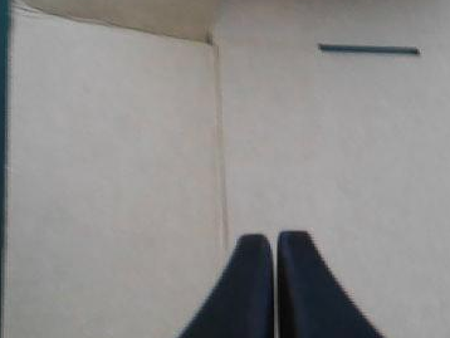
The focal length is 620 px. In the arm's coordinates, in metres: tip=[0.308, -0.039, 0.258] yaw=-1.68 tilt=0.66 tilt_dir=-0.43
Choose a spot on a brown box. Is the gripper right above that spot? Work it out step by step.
Brown box: pixel (375, 172)
Spot straight below the gripper: (176, 282)
Gap right in the image ~ 0.114 m
Gap up in the image ~ 0.060 m
Image right, in the arm's axes = (cos(yaw), sin(yaw)) = (cos(-1.68), sin(-1.68)) = (-0.109, -0.994)
Image up, in the arm's axes = (-sin(yaw), cos(yaw)) = (0.994, -0.109)
Move = gap right * image right + gap up * image up = 0.114 * (-0.109, -0.994) + 0.060 * (0.994, -0.109) = (0.047, -0.120) m
Target = tip + move = (0.308, -0.039) + (0.047, -0.120) = (0.355, -0.159) m
Distance to move = sqrt(0.047**2 + (-0.120)**2) = 0.129 m
Lined up (within 0.02 m)? 0.129 >= 0.02, so no
